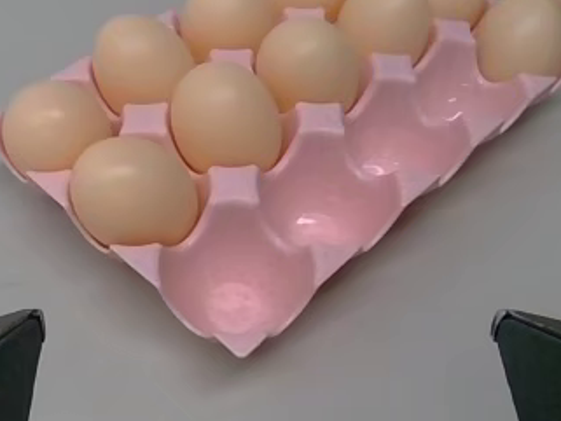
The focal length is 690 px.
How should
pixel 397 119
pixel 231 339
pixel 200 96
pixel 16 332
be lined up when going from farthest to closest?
pixel 397 119
pixel 200 96
pixel 231 339
pixel 16 332

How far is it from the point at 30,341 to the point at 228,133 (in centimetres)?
15.5

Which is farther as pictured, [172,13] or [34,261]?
[172,13]

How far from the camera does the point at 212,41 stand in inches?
11.04

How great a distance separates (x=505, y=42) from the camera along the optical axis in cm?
30.6

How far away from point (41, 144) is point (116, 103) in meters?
0.04

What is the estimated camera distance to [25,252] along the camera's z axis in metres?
0.24

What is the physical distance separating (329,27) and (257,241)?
0.301 feet

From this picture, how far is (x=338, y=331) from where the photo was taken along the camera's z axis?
0.788 ft

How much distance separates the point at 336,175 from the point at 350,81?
0.124 feet

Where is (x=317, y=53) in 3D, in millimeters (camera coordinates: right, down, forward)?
(13, -57, 264)

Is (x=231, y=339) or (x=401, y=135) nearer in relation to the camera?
(x=231, y=339)

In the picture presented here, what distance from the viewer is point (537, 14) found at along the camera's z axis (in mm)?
309

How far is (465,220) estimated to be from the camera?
28.6 centimetres

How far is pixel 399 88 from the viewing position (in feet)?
0.92

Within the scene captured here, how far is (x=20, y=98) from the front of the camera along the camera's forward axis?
9.21 inches

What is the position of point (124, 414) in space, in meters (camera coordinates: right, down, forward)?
(-0.048, 0.063, 0.206)

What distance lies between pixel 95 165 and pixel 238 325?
0.07m

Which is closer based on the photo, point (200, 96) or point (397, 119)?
point (200, 96)

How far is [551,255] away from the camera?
0.915ft

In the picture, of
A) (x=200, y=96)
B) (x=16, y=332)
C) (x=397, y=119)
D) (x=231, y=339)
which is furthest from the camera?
(x=397, y=119)

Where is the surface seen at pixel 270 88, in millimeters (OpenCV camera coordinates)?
(-5, -45, 267)

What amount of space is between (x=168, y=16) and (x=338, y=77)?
0.07 m
